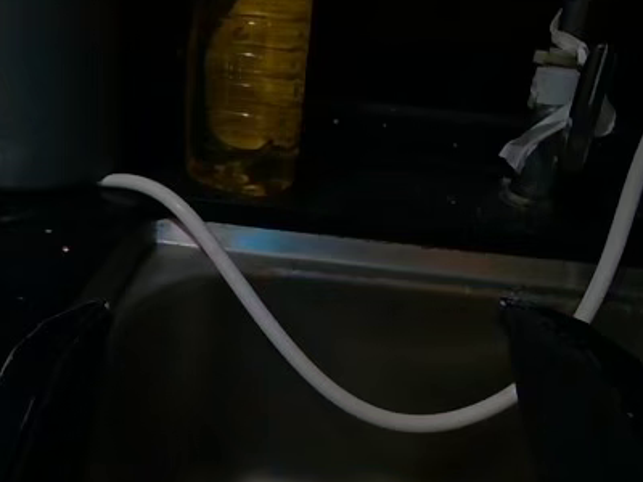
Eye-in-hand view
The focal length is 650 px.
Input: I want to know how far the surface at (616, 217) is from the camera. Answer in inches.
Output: 16.2 in
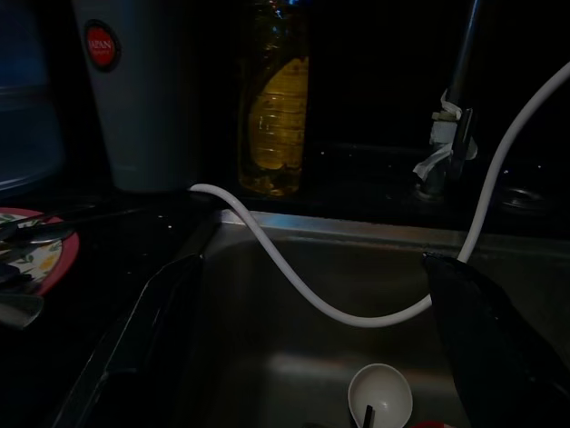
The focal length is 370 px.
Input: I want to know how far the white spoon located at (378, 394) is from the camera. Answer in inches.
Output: 17.7 in
